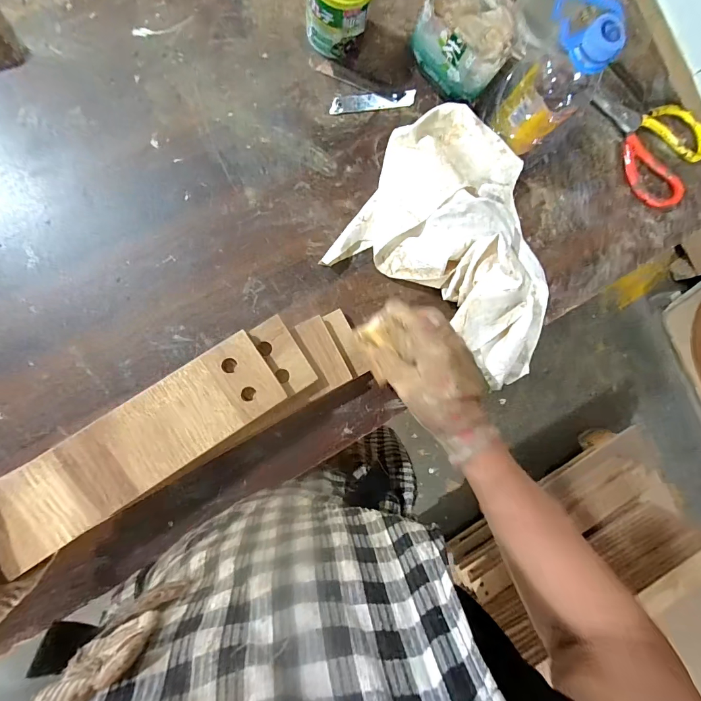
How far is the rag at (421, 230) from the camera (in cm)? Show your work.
Edges: (338, 235), (528, 374)
True span ~ 26.3 cm
Apparent span = sqrt((528 - 338)**2 + (374 - 235)**2) = 235 px
Focal length ~ 370 px
Depth = focal length * true span / apparent span = 370 * 26.3 / 235 = 41.4 cm
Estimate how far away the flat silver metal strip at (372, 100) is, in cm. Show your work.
Edges: (330, 107), (415, 97)
True span ~ 9.9 cm
Apparent span = sqrt((415 - 330)**2 + (107 - 97)**2) = 86 px
Depth = focal length * true span / apparent span = 370 * 9.9 / 86 = 42.6 cm
